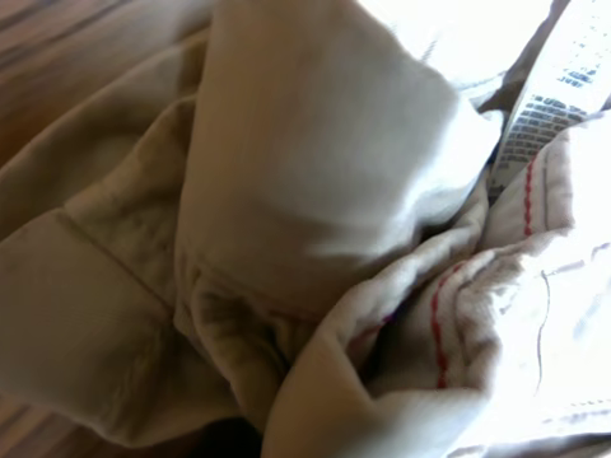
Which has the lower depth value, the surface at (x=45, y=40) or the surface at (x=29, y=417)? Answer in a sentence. Of the surface at (x=45, y=40) and the surface at (x=29, y=417), the one in front from the camera's view is the surface at (x=45, y=40).
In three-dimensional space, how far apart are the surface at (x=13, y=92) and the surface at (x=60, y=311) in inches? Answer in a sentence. The real-world distance between the surface at (x=13, y=92) and the surface at (x=60, y=311) is approximately 1.8 in.
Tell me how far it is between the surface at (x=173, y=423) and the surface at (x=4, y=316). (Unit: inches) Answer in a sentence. The surface at (x=173, y=423) and the surface at (x=4, y=316) are 1.8 in apart.
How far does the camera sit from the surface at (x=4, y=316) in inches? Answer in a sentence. The estimated depth of the surface at (x=4, y=316) from the camera is 3.5 in.
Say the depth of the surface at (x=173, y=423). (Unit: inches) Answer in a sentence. The camera sees the surface at (x=173, y=423) at a depth of 3.9 in.
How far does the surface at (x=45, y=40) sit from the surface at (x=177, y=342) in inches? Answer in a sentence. The segment joining the surface at (x=177, y=342) and the surface at (x=45, y=40) has a length of 2.7 in.
